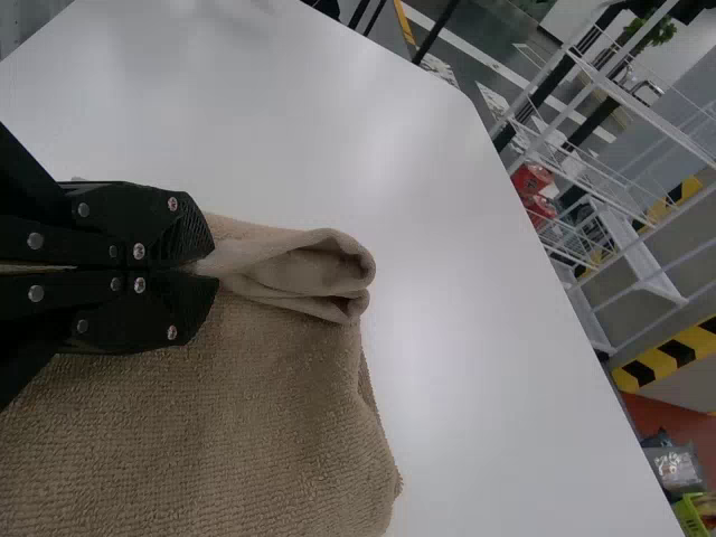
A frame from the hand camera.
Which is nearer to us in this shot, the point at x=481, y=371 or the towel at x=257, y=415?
The towel at x=257, y=415 is the nearer one.

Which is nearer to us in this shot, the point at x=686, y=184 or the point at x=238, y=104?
The point at x=238, y=104 is the nearer one.

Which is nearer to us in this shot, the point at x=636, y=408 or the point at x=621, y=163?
The point at x=636, y=408 is the nearer one.

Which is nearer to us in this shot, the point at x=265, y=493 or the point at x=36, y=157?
The point at x=265, y=493 is the nearer one.

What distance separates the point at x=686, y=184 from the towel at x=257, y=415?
2.439 m or so.

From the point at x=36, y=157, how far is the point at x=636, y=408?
Estimated: 2.400 m.

